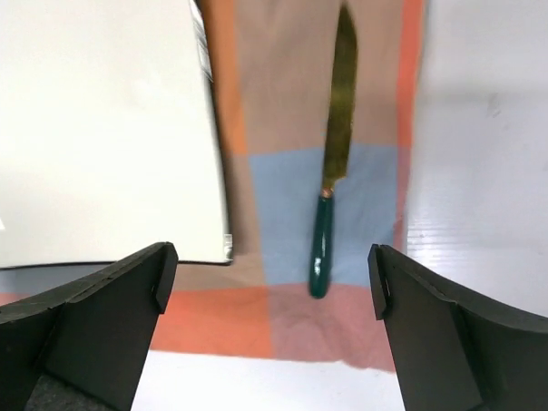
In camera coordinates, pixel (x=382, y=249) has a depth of 14.3 cm.
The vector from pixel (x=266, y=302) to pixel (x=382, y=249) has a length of 15.4 cm.
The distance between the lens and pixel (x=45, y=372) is 7.6 cm.
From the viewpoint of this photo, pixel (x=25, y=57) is 23.7 cm away.
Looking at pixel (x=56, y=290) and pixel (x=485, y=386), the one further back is pixel (x=56, y=290).
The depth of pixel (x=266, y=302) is 27.7 cm.
